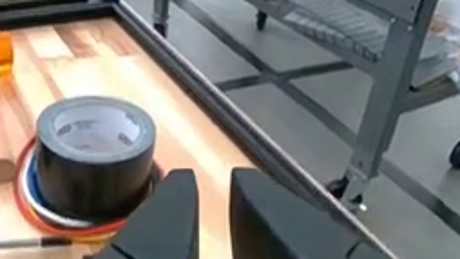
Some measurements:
the grey tape roll - width = 0.10 m
depth reading for the grey tape roll = 0.54 m
